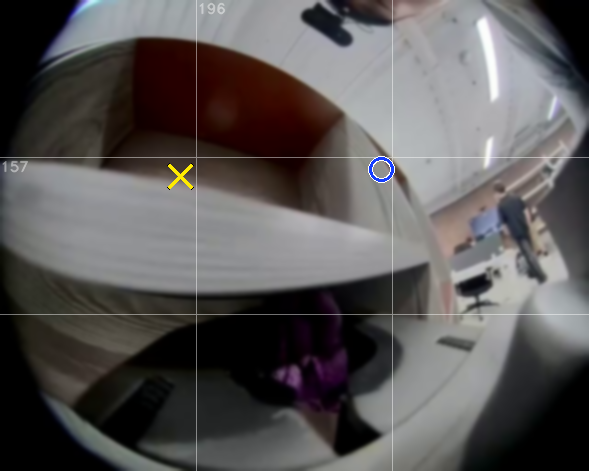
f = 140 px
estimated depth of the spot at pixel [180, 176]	0.131 metres
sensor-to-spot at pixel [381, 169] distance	0.111 metres
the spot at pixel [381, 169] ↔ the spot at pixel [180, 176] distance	0.221 metres
